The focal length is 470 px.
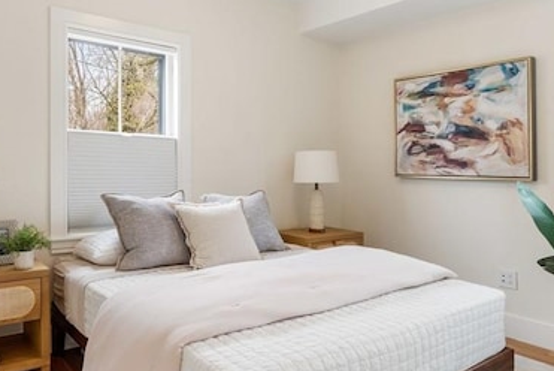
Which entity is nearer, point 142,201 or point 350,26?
point 142,201

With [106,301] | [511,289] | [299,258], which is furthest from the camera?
[511,289]

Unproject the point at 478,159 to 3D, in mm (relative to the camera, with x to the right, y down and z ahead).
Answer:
(1449, -194, 3419)

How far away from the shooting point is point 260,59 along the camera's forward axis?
13.0 feet

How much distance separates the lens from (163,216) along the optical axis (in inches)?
108

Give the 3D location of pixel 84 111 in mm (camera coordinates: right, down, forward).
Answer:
(-1311, -506, 3154)

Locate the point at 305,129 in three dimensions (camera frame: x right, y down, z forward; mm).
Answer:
(258, -521, 4319)

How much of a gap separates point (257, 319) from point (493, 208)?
2.32 meters

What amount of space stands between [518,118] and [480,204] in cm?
66

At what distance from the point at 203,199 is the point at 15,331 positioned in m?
1.39

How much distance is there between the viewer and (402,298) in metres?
2.15

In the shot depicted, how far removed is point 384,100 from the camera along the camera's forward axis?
4.10 m

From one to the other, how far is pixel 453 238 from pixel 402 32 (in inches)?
68.2

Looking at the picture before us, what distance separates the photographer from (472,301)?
7.04ft

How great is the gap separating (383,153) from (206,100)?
5.25ft

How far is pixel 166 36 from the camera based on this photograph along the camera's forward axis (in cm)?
338

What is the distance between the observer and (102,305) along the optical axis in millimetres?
2105

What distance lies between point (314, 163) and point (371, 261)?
1.47m

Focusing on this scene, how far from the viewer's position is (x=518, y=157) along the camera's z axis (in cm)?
320

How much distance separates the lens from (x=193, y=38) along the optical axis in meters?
3.54

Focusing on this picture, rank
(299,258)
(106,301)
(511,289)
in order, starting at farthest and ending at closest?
(511,289) > (299,258) > (106,301)

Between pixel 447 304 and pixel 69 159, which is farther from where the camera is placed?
pixel 69 159

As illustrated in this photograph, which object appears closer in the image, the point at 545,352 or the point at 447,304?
the point at 447,304
